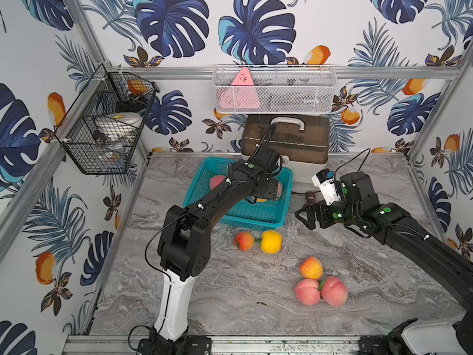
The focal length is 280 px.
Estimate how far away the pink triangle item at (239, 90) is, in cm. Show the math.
True size: about 11.6 cm
Edge pixels: (239, 72), (239, 109)
Size in the image = 109 - 72 = 37 px
Depth = focal length * true size / size in the image = 280 * 11.6 / 37 = 87.8 cm
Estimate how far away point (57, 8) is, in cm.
75.2
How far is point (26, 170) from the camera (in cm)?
64.7
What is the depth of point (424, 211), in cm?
108.3
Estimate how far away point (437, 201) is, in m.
1.100
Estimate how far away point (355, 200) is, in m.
0.642
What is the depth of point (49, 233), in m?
0.717
